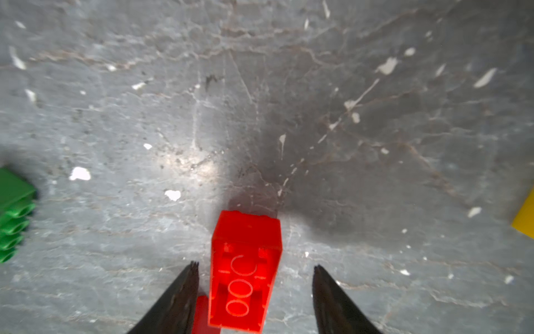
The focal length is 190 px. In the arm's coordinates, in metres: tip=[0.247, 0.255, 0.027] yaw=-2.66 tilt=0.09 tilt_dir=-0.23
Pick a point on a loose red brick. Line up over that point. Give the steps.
Loose red brick: pixel (245, 275)
Where the gripper would land: (258, 274)
Gap right in the image ≈ -0.006 m
Gap up in the image ≈ 0.004 m
Image right, in the arm's axes = (cos(yaw), sin(yaw)) = (cos(-2.66), sin(-2.66)) = (-0.886, -0.463)
Image up, in the arm's axes = (-sin(yaw), cos(yaw)) = (0.463, -0.886)
Move = gap right × image right + gap up × image up = -0.006 × (-0.886, -0.463) + 0.004 × (0.463, -0.886) = (0.007, -0.001) m
Goal = tip + move = (0.247, 0.255) + (0.007, -0.001) = (0.254, 0.254) m
Length of the move = √(0.007² + (-0.001)²) = 0.007 m
Already lined up (within 0.02 m)? 0.007 < 0.02, so yes
